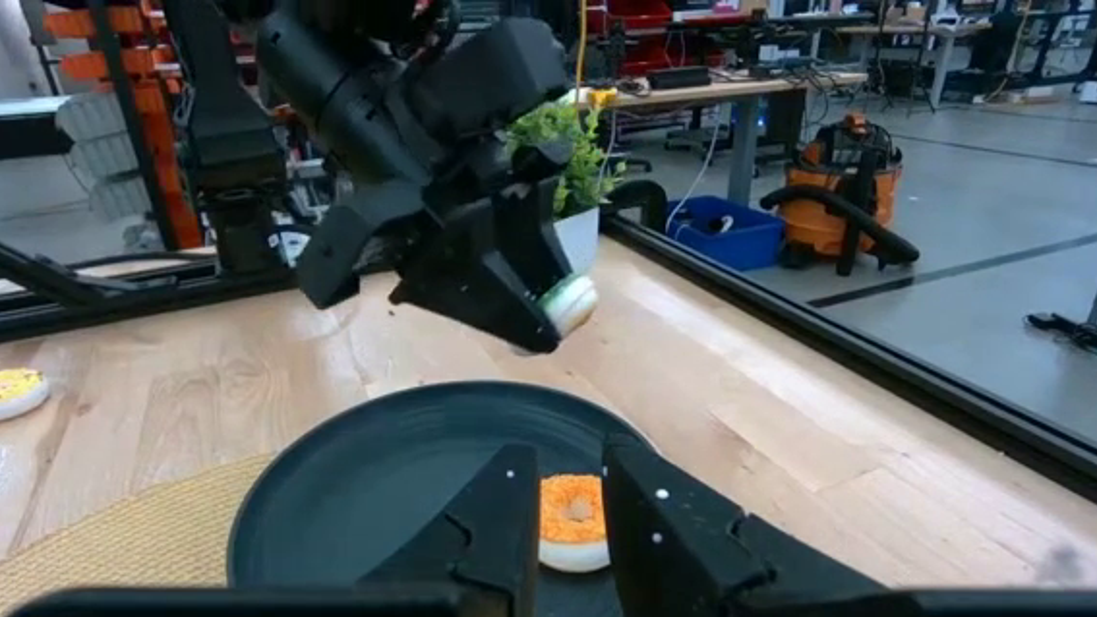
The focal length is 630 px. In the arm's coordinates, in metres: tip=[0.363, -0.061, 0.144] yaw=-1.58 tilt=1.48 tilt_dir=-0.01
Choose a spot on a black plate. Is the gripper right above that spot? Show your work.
Black plate: pixel (372, 472)
Where the gripper would land: below the image
Gap right in the image ≈ -0.092 m
Gap up in the image ≈ 0.178 m
Image right, in the arm's axes = (cos(yaw), sin(yaw)) = (cos(-1.58), sin(-1.58)) = (-0.009, -1.000)
Image up, in the arm's axes = (-sin(yaw), cos(yaw)) = (1.000, -0.009)
Move = gap right × image right + gap up × image up = -0.092 × (-0.009, -1.000) + 0.178 × (1.000, -0.009) = (0.179, 0.090) m
Goal = tip + move = (0.363, -0.061) + (0.179, 0.090) = (0.542, 0.029) m
Distance to move = √(0.179² + 0.090²) = 0.200 m
Lined up (within 0.02 m)? 0.200 ≥ 0.02, so no
